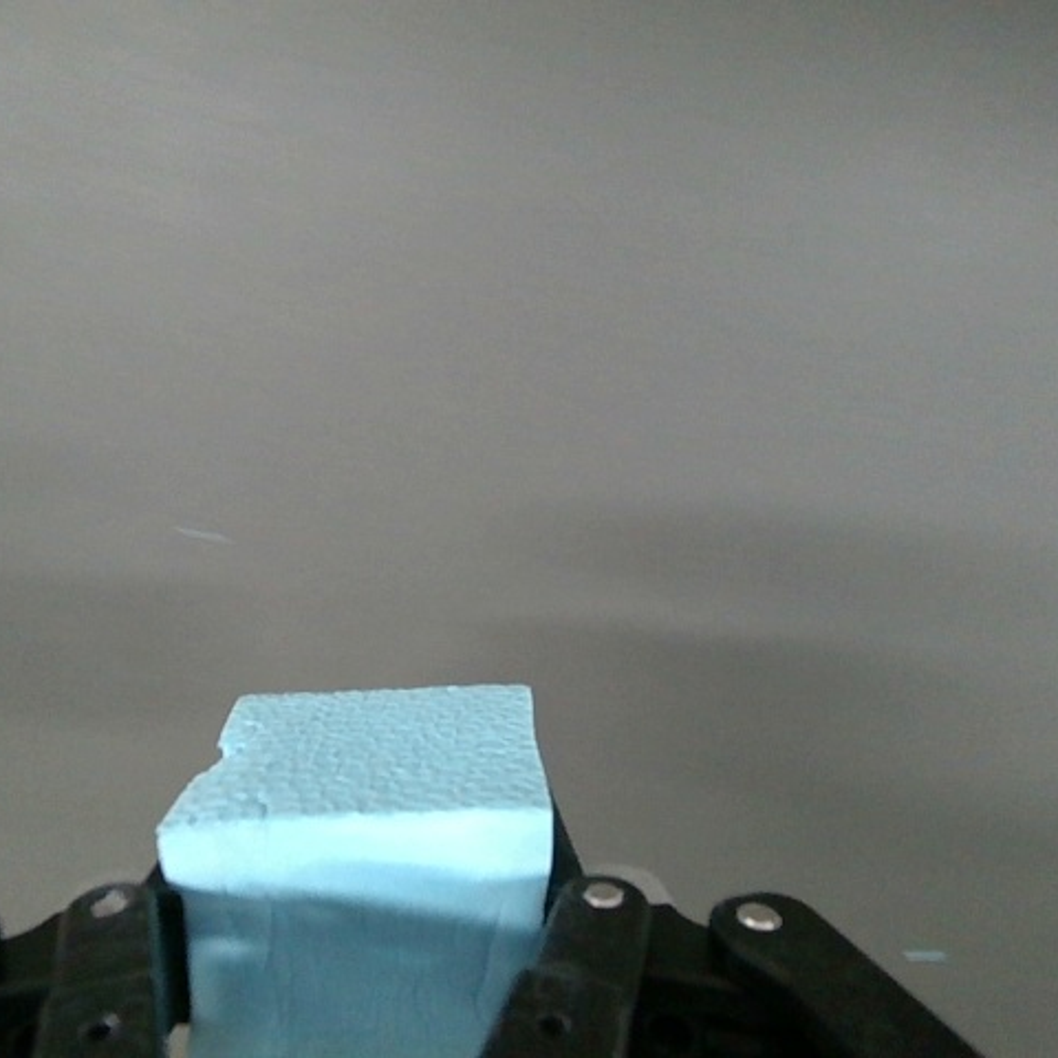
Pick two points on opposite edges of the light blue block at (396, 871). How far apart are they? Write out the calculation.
True size ≈ 5.6 cm
Edges: (164, 871), (547, 871)
Size in the image = 547 − 164 = 383 px
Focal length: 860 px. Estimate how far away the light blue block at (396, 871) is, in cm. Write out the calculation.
Depth = focal length × true size ÷ size in the image = 860 × 5.6 ÷ 383 = 12.6 cm
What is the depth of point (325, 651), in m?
0.398
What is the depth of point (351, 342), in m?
0.362
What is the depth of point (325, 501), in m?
0.380
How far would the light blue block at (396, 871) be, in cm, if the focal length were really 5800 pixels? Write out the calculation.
Depth = focal length × true size ÷ size in the image = 5800 × 5.6 ÷ 383 = 84.8 cm
